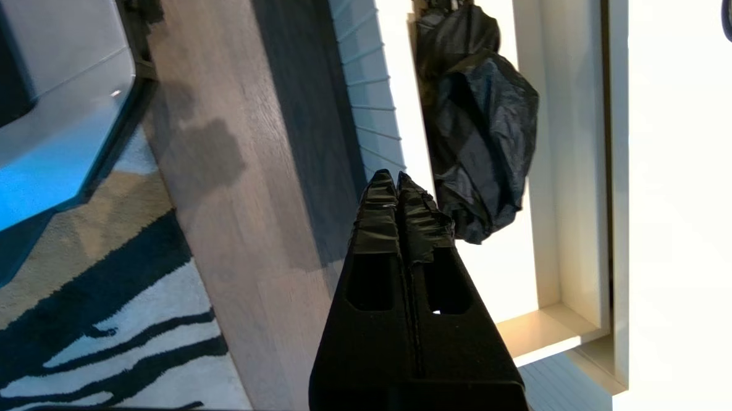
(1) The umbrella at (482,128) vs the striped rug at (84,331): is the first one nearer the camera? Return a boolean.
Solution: true
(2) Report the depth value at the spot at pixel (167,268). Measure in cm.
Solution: 65.8 centimeters
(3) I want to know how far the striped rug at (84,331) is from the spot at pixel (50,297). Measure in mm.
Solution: 77 millimeters
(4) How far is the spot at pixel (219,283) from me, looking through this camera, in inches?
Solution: 27.2 inches
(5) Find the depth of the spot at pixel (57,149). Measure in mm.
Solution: 374 millimeters
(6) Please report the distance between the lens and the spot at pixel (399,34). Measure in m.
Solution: 0.259 meters
